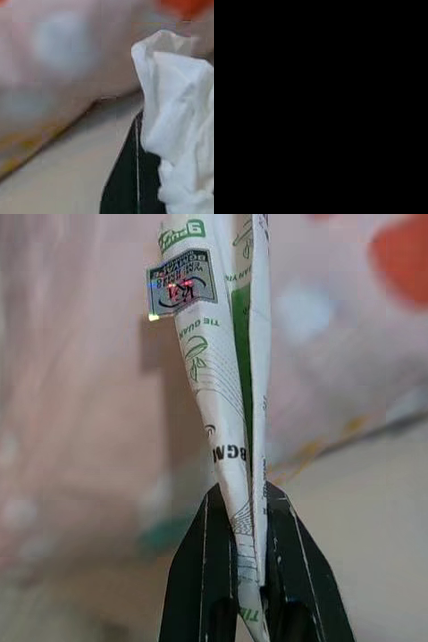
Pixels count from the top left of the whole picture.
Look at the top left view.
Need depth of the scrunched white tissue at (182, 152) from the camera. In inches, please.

3.0 in

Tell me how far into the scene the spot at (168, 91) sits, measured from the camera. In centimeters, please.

8.2 cm

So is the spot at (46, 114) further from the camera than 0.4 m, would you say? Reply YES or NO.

NO

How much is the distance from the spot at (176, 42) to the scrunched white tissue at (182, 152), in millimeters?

43 mm

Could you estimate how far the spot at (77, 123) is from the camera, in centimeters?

27.8 cm

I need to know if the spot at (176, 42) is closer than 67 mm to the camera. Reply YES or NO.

NO

